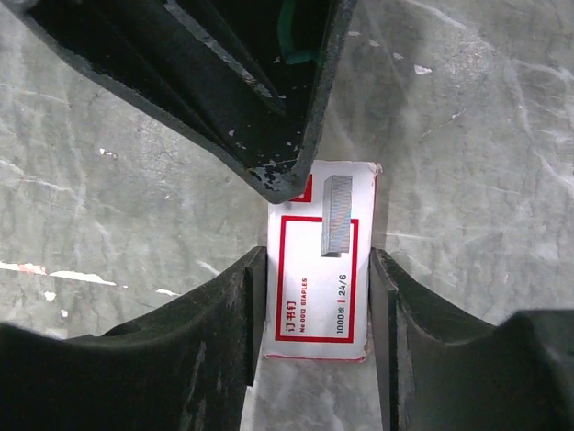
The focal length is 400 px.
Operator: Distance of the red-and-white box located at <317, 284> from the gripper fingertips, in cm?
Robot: 1.3
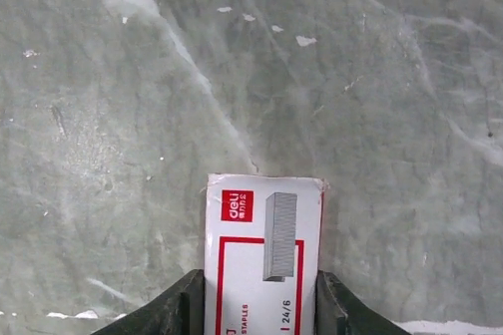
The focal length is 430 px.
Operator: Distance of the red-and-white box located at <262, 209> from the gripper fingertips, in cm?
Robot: 2.6
